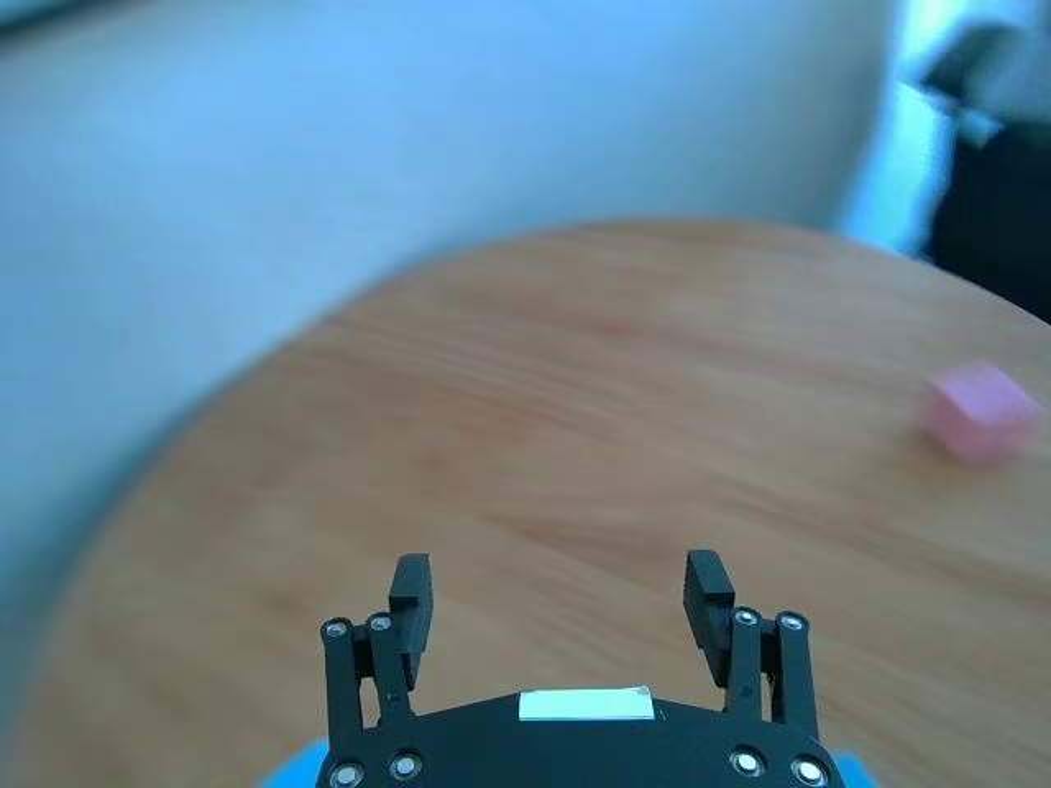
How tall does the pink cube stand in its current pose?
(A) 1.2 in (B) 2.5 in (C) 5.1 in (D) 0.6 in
(A) 1.2 in
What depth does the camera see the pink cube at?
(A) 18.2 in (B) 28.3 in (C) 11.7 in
(C) 11.7 in
